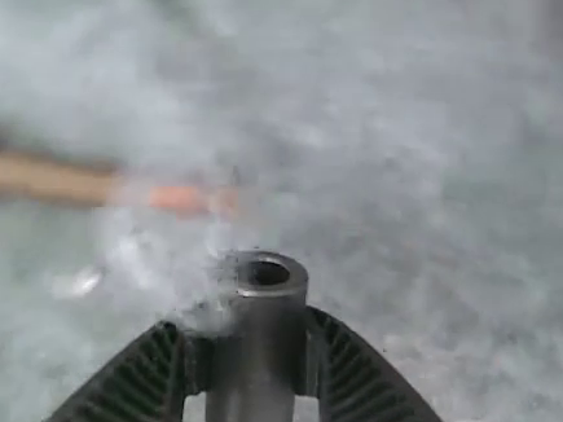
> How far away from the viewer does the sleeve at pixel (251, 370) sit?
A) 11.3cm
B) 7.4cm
A) 11.3cm
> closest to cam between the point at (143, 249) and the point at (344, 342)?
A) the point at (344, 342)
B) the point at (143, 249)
A) the point at (344, 342)
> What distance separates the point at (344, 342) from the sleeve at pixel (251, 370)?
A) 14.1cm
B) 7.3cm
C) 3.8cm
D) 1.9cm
D) 1.9cm
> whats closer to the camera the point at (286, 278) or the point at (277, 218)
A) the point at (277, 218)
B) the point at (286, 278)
B) the point at (286, 278)
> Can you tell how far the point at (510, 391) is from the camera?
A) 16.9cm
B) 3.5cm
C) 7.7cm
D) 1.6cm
A) 16.9cm
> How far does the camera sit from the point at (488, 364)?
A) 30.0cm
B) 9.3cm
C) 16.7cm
C) 16.7cm
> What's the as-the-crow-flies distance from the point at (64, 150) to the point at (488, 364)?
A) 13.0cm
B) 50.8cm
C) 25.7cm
A) 13.0cm
